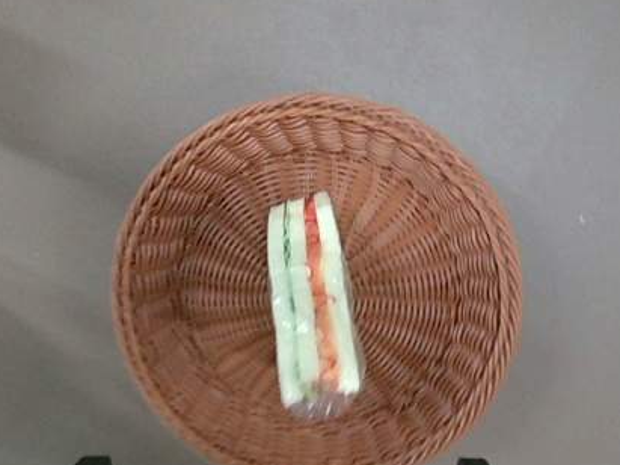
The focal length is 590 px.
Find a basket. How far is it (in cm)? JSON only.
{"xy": [427, 239], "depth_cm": 44.5}
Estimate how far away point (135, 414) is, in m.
0.50
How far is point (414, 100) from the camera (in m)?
0.43
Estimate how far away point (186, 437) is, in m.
0.44
